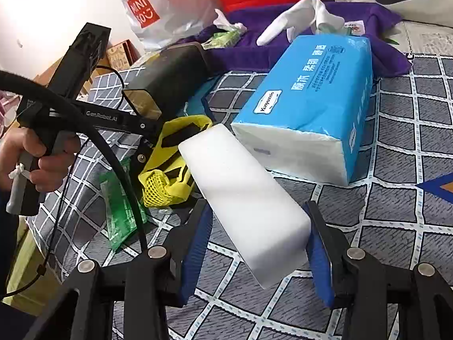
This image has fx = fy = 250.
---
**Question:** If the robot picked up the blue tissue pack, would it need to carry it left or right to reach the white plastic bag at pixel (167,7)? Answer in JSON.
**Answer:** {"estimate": "left"}

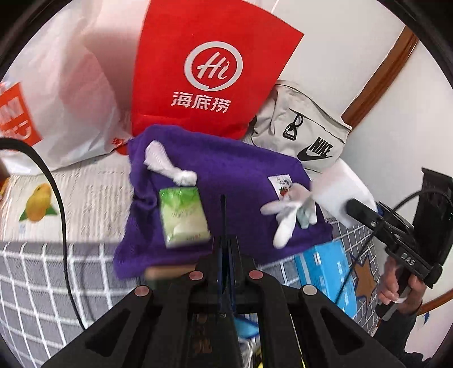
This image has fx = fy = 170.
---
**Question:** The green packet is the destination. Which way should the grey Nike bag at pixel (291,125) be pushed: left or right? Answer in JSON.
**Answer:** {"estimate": "left"}

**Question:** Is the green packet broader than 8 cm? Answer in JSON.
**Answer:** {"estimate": false}

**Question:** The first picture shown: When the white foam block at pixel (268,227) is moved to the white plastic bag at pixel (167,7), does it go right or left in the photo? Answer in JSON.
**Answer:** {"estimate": "left"}

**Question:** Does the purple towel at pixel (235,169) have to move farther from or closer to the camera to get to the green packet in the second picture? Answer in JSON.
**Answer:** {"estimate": "closer"}

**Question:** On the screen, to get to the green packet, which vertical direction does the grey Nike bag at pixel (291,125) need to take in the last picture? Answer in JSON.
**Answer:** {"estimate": "down"}

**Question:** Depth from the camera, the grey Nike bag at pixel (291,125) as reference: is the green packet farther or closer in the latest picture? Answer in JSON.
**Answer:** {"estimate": "closer"}

